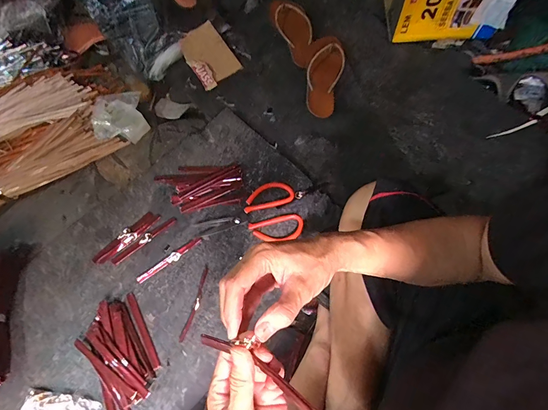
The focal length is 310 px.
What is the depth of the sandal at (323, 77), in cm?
78.2
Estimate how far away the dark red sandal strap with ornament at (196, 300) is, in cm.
58.9
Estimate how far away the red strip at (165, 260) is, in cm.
62.5
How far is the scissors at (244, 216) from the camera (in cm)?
65.2
